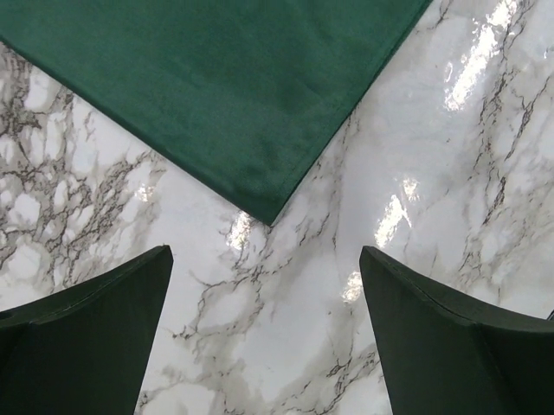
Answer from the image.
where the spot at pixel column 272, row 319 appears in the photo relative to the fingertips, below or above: Below
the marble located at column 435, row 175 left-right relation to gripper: Right
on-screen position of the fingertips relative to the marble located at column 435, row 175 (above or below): Below
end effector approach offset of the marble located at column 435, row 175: 6.7 cm
